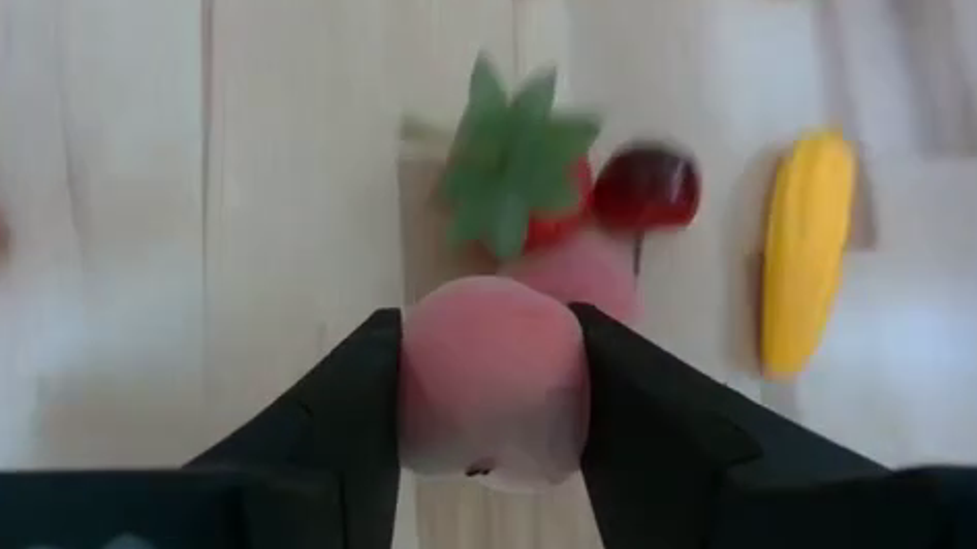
Input: To make more packing room between the gripper and the dark cherry @ (x=649, y=182), which direction should the dark cherry @ (x=649, y=182) be pushed, as seen from the camera, left or right?
A: right
B: left
Output: A
Input: Turning the photo upside down by flipping it top to bottom, on which side would the dark cherry @ (x=649, y=182) appear, left or right?
A: right
B: left
Output: A
